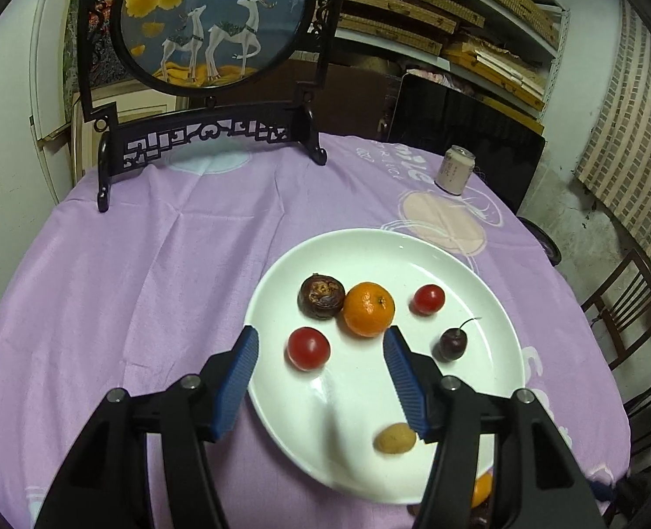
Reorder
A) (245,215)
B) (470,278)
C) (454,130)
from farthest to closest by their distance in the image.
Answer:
(454,130), (245,215), (470,278)

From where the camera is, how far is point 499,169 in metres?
1.164

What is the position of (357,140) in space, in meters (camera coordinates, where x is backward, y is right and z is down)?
(-0.583, 0.076, -0.292)

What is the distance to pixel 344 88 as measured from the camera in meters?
0.938

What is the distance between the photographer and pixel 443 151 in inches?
43.03

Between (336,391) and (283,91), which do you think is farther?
(283,91)

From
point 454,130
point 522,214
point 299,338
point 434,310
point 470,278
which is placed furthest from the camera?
point 522,214

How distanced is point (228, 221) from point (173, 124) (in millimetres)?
202

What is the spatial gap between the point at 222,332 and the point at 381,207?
0.960ft

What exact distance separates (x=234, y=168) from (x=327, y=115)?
787 millimetres

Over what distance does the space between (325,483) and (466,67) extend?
4.638 feet

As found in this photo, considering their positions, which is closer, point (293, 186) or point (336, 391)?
point (336, 391)

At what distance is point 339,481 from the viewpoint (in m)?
0.119

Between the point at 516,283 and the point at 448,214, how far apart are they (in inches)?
6.46

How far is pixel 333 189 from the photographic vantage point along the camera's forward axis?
1.319ft

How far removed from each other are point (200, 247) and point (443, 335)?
25.4cm

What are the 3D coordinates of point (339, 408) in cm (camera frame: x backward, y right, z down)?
(-17.7, 1.0, 10.6)

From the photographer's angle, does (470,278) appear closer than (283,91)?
Yes

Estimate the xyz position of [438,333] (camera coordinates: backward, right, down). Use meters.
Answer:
(-0.240, 0.110, 0.067)

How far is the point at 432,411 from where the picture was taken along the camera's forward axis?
0.066 m

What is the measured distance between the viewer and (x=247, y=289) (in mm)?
229

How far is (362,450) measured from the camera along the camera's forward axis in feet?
0.511

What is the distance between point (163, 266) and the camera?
0.232 m
